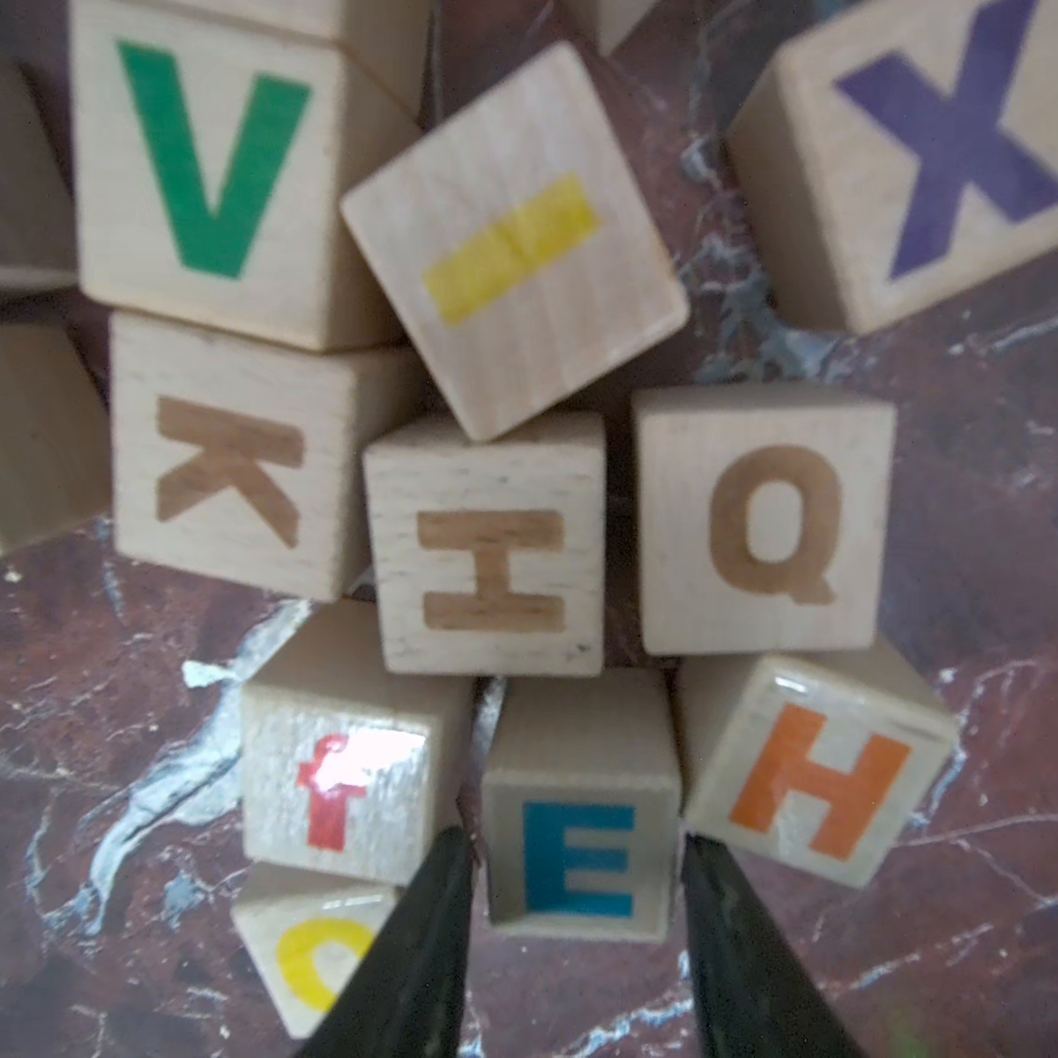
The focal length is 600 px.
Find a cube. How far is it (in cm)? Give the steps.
Pixel: (503, 226)
Edge pixels: (399, 314), (633, 179)
Span in pixels = sqrt((633 - 399)^2 + (314 - 179)^2) = 270 px
True span: about 2.9 cm
Depth = focal length * true span / span in pixels = 600 * 2.9 / 270 = 6.4 cm
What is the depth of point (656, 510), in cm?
7.4
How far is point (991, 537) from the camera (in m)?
0.103
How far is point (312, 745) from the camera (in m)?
0.086
